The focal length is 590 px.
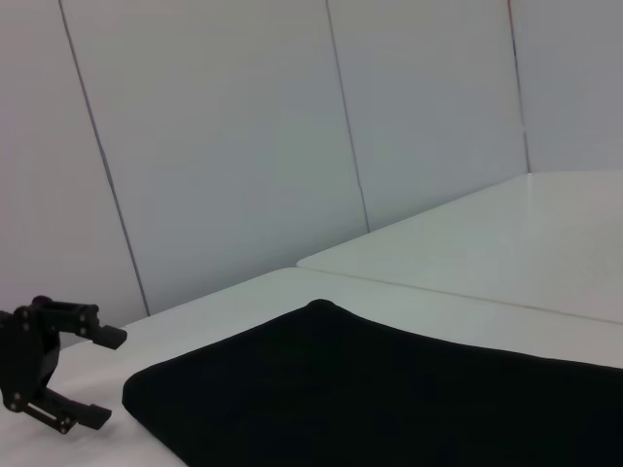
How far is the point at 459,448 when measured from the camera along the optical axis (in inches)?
13.94

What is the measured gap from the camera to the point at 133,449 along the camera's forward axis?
451mm

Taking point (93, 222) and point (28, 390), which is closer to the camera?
point (28, 390)

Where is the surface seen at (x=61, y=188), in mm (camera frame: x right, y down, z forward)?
(-333, -61, 774)

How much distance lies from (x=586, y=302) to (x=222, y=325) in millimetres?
390

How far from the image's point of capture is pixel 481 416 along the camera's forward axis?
0.382 metres

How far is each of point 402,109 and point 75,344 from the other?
65.2 centimetres

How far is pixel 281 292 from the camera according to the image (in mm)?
773

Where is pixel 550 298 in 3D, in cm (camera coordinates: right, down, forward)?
(21.9, 6.0, 55.8)

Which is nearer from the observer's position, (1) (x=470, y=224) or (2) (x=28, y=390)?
(2) (x=28, y=390)

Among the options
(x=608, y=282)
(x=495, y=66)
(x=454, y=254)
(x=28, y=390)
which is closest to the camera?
(x=28, y=390)

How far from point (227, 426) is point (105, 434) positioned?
0.124 metres

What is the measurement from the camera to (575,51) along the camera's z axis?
1058 mm

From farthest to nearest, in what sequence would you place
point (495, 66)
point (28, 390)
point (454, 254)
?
point (495, 66), point (454, 254), point (28, 390)

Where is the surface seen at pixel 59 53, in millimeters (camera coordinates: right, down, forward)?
(-329, -232, 760)

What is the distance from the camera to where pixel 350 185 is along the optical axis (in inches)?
39.61

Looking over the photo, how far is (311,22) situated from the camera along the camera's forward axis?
937mm

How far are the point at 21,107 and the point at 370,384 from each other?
57.2 cm

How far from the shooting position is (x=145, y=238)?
2.739 ft

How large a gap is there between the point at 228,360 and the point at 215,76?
1.569 ft

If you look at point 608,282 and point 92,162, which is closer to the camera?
point 608,282

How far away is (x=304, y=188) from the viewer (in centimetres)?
96.1

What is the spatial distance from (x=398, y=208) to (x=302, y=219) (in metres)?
0.200
